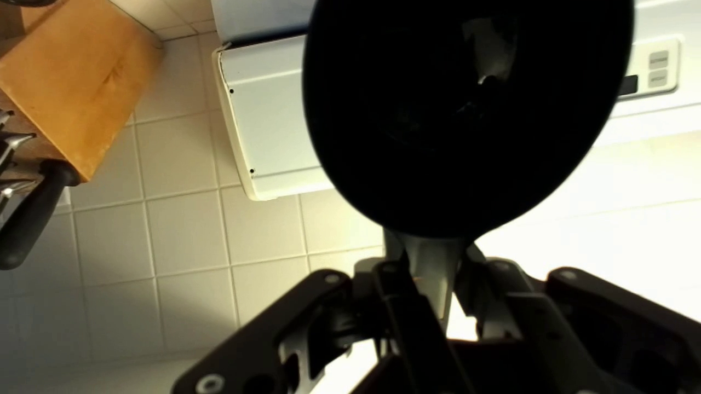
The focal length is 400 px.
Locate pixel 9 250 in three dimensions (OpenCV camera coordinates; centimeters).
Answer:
(-26.8, 4.0, 31.3)

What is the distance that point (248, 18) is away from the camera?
18.31 inches

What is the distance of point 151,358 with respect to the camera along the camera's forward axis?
1.938ft

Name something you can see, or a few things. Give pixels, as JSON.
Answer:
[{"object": "small black pouring cup", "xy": [465, 126]}]

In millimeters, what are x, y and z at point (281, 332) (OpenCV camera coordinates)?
(-17, 32, 96)

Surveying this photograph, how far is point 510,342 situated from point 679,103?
472 mm

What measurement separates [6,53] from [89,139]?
3.79 inches

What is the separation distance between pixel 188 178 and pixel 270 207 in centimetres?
12.8

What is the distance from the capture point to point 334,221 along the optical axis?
0.566m

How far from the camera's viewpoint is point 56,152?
0.367 meters

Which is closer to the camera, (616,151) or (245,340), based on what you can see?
(245,340)

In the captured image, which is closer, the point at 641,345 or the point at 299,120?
the point at 641,345

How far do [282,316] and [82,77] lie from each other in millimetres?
429

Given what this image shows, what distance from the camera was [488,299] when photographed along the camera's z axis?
11.8 cm

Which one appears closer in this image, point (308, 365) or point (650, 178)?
point (308, 365)

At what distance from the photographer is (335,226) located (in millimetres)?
566

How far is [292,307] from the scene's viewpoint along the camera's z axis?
105mm

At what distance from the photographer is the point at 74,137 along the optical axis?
1.261 ft
